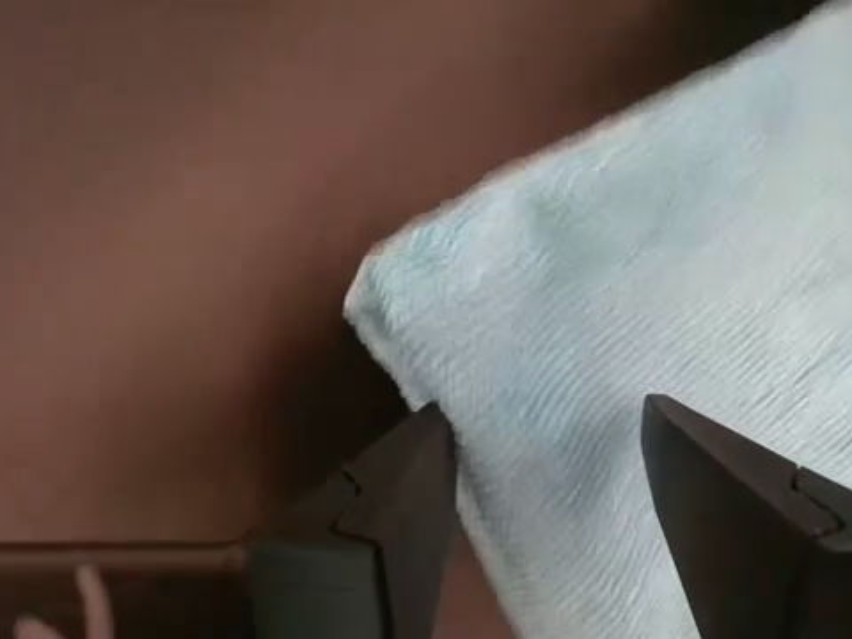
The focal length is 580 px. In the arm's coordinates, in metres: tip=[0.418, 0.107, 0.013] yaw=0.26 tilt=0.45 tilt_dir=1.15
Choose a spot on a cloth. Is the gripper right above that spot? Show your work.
Cloth: pixel (710, 302)
Going straight down, the gripper lands at: (547, 421)
Offset right in the picture ≈ 0.039 m
Offset up in the picture ≈ 0.024 m
Picture right, in the arm's axes = (cos(yaw), sin(yaw)) = (cos(0.26), sin(0.26)) = (0.966, 0.257)
Picture up, in the arm's axes = (-sin(yaw), cos(yaw)) = (-0.257, 0.966)
Move = offset right × picture right + offset up × picture up = 0.039 × (0.966, 0.257) + 0.024 × (-0.257, 0.966) = (0.032, 0.033) m
New position = tip + move = (0.418, 0.107) + (0.032, 0.033) = (0.450, 0.140) m
Distance to move = √(0.032² + 0.033²) = 0.046 m
Lined up (within 0.02 m)? 0.046 ≥ 0.02, so no
